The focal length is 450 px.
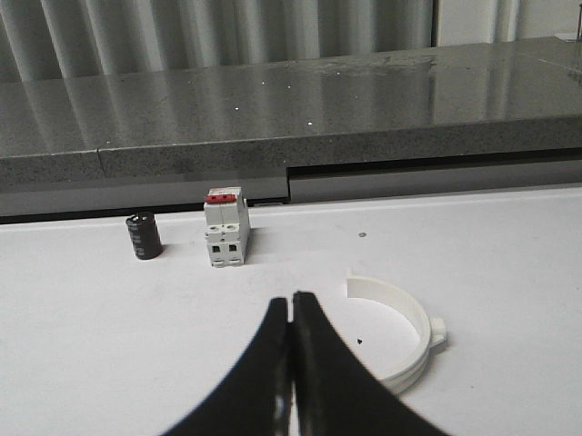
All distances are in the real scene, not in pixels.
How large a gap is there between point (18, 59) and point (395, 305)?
110.0cm

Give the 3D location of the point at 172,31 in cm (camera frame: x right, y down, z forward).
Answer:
(-27.1, -41.2, 105.4)

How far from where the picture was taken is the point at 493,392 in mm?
308

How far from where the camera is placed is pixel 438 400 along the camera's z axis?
0.307 meters

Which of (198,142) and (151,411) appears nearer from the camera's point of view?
(151,411)

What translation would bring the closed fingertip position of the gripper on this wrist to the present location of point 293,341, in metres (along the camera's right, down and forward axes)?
(-0.002, -0.004, -0.025)

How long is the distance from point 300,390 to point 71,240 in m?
0.543

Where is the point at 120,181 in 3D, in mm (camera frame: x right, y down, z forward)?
(-219, -34, 588)

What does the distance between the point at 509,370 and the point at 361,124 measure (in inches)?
12.99

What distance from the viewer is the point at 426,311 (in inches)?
15.33

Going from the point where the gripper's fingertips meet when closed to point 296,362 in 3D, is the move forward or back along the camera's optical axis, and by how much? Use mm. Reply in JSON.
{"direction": "back", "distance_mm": 24}

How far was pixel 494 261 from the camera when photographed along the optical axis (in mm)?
444

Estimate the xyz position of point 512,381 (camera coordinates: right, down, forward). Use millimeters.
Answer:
(157, 122, 315)

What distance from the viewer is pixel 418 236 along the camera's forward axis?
49.6 cm

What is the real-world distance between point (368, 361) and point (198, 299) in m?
0.174

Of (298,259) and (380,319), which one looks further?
(298,259)

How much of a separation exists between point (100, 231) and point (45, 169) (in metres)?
0.100

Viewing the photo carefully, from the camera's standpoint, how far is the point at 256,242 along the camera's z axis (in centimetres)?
51.8

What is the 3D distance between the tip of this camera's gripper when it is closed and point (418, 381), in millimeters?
244

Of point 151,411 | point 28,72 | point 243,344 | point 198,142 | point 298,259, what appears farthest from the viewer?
point 28,72

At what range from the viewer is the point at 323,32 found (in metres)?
1.029

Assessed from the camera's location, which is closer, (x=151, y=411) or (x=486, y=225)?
(x=151, y=411)

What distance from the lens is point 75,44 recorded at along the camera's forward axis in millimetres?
1076

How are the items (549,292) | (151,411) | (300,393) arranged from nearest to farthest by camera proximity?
(300,393) < (151,411) < (549,292)

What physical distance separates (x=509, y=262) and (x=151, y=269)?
36.8cm

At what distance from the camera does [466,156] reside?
57.4cm

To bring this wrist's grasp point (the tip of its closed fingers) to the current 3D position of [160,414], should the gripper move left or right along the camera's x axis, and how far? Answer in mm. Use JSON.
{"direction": "left", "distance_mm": 93}
